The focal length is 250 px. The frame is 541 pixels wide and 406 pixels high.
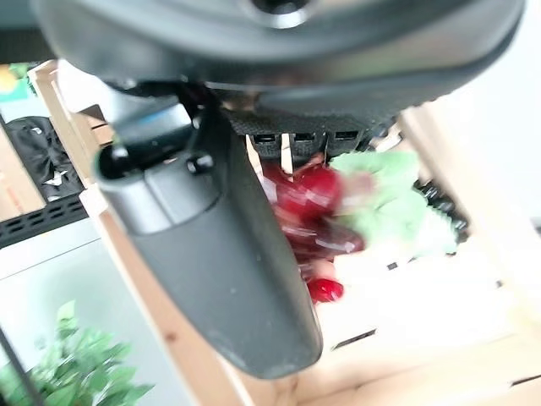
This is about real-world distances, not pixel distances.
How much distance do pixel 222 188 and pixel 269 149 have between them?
0.072 metres

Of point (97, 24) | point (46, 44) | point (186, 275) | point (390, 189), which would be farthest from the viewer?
point (390, 189)

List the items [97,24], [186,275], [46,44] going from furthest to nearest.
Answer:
[46,44], [186,275], [97,24]

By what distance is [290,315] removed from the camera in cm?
8.9

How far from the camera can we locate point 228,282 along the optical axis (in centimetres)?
6.9

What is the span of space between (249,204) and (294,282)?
3.7cm

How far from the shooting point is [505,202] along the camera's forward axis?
0.650 ft

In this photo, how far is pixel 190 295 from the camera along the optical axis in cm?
6.9

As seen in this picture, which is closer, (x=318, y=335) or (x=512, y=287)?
(x=318, y=335)

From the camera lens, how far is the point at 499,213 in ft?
0.656

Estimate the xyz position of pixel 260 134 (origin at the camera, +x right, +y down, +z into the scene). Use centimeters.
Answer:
(-0.4, -3.1, 10.3)

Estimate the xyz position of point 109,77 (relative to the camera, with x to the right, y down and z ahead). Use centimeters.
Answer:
(-3.3, -2.8, 5.2)

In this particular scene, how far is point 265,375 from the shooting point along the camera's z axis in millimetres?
100

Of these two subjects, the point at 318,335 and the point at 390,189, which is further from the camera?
the point at 390,189

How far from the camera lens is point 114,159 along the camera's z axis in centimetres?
6.0

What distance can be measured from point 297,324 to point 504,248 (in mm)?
213

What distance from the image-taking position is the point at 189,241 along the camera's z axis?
6.1cm

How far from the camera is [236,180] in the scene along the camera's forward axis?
2.67 inches

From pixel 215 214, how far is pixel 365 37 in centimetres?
4.7

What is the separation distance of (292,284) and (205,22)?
2.95 inches

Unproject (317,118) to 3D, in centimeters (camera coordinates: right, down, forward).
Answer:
(1.5, -2.9, 7.9)

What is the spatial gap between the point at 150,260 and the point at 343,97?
0.064m

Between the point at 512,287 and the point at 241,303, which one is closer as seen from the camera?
the point at 241,303
